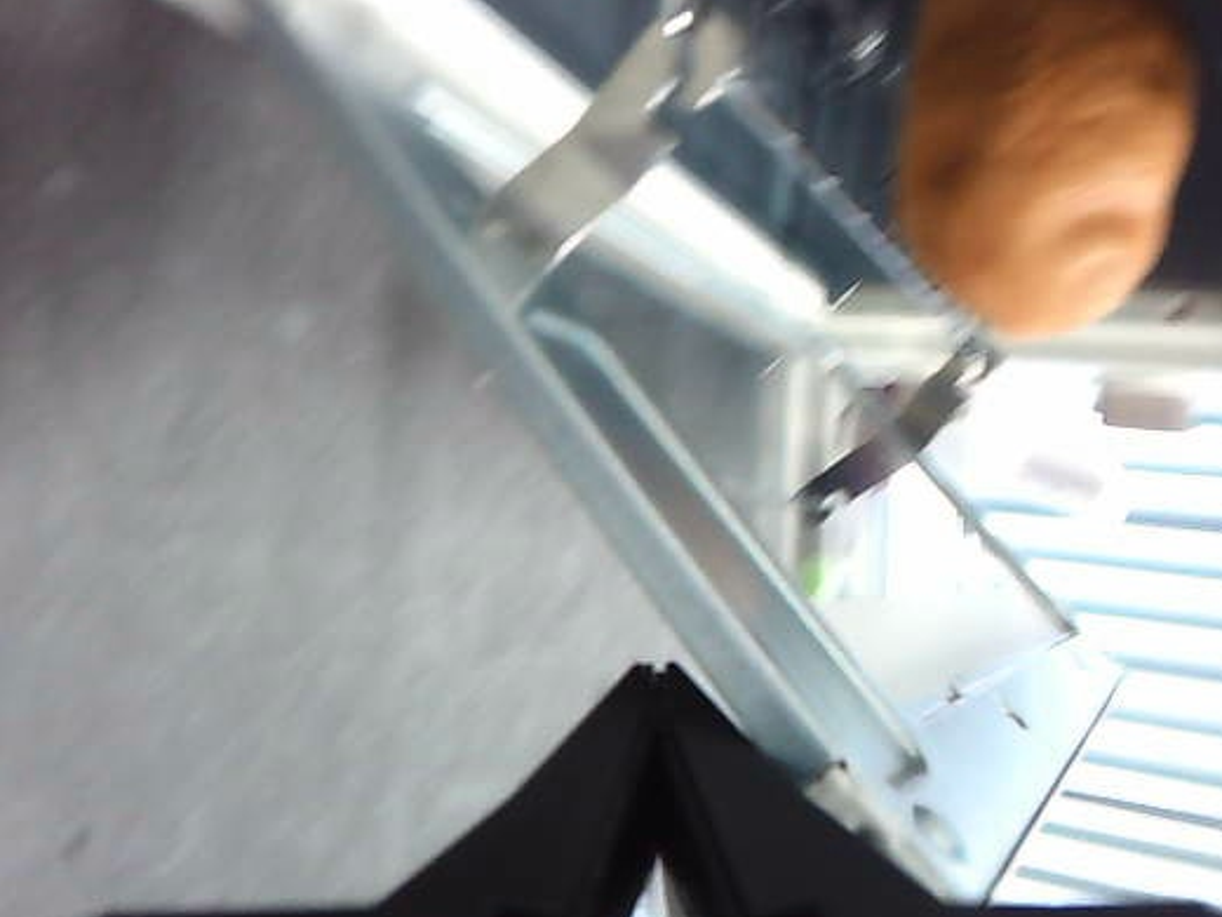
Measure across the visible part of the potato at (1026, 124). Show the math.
True span: about 5.9 cm
Edge pixels: (904, 112), (1191, 142)
Apparent span = sqrt((1191 - 904)^2 + (142 - 112)^2) = 289 px
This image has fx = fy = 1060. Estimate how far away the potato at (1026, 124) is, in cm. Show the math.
Depth = focal length * true span / apparent span = 1060 * 5.9 / 289 = 21.6 cm
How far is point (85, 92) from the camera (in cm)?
18.5
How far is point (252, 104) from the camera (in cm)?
21.6
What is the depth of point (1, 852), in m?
0.184
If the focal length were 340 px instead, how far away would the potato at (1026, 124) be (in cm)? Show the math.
Depth = focal length * true span / apparent span = 340 * 5.9 / 289 = 6.9 cm
